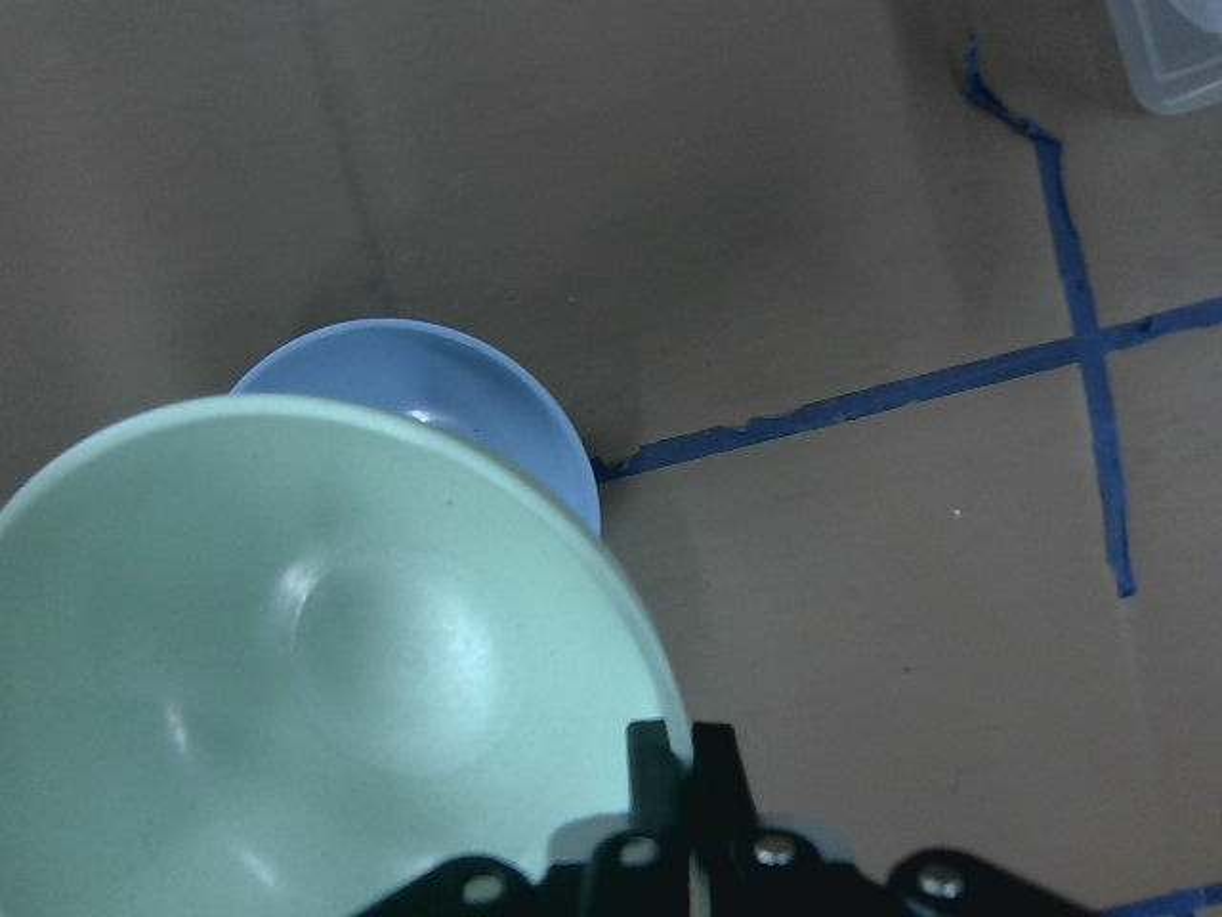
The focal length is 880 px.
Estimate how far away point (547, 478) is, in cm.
31.2
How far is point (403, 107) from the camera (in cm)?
32.0
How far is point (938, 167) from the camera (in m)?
0.322
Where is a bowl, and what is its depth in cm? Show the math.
Pixel: (422, 371)
Edge pixels: (293, 341), (587, 454)
Size in pixels = sqrt((587 - 293)**2 + (454 - 341)**2) = 315 px
Physical size ~ 10.0 cm
Depth = focal length * physical size / size in pixels = 880 * 10.0 / 315 = 27.9 cm
